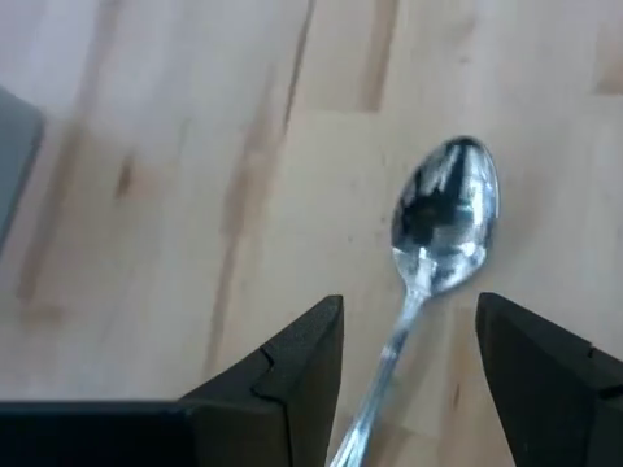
Question: Give the lateral move that would center the gripper on the spoon at pixel column 443, row 223.
Answer: In the left-right direction, the spoon at pixel column 443, row 223 is displaced from the claw by 0.6 in to the right.

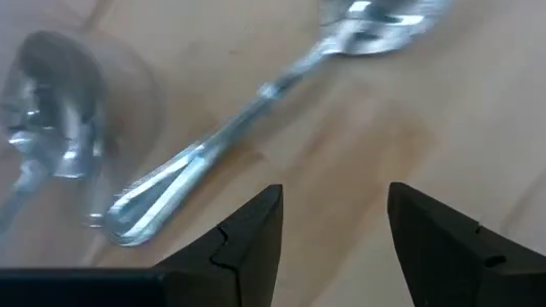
Question: Give the lateral move that would center the gripper on the metal spoon at pixel column 247, row 113.
Answer: In the left-right direction, the metal spoon at pixel column 247, row 113 is displaced from the claw by 1.3 in to the left.

